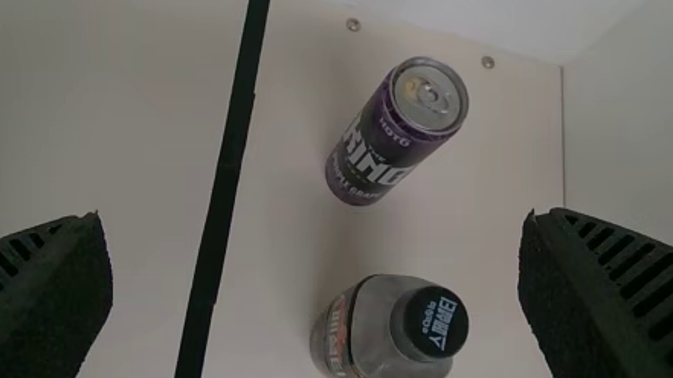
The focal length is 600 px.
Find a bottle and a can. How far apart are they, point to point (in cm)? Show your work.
Bottle: pixel (373, 336), depth ≈ 33.9 cm
Can: pixel (388, 137), depth ≈ 38.7 cm
Offset across the image ≈ 11.7 cm
Depth offset = 38.7 - 33.9 = 4.8 cm
Straight-line distance = √(offset across the image² + depth offset²) = √(11.7² + 4.8²) = 12.6 cm
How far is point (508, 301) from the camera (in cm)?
52.0
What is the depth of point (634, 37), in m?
0.524
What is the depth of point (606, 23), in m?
0.555
